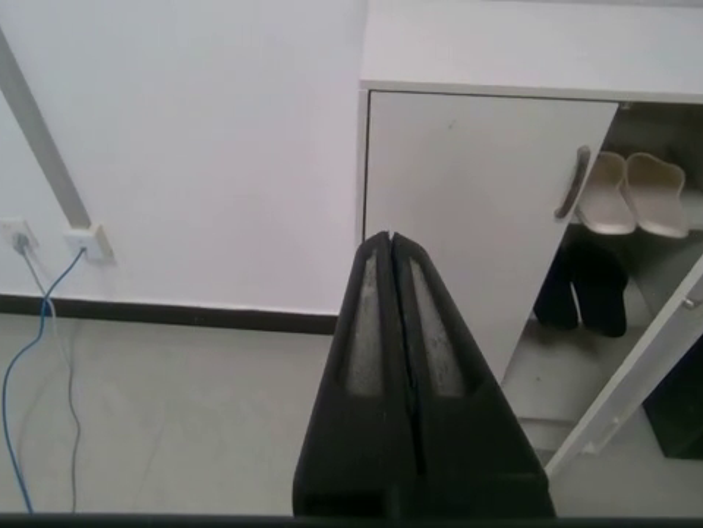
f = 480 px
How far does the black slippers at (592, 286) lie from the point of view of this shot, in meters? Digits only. 0.909
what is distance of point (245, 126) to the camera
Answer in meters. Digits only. 0.890
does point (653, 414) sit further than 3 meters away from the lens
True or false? false
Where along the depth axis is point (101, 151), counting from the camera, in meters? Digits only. 0.946
